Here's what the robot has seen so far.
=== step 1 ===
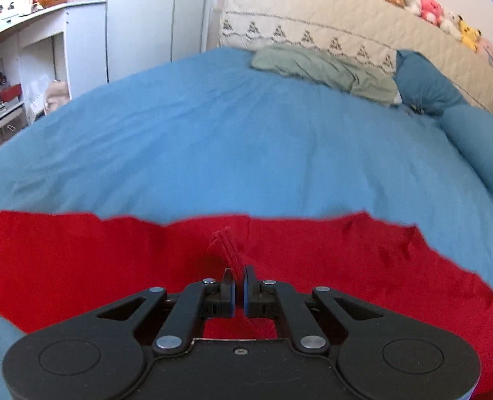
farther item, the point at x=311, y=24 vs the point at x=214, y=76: The point at x=311, y=24
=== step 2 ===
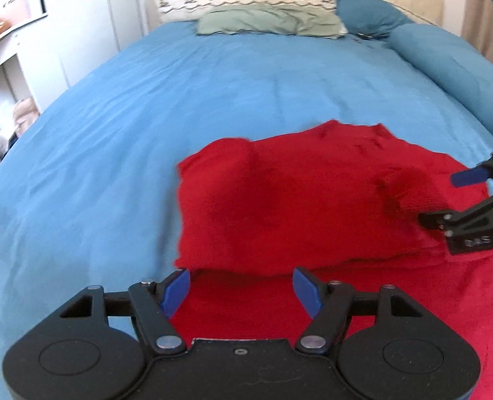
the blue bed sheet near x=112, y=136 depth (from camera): 13 in
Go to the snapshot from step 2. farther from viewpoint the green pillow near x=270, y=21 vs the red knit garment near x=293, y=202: The green pillow
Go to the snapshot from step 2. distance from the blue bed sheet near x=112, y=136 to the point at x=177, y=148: 5 in
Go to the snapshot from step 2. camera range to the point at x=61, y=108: 17 in
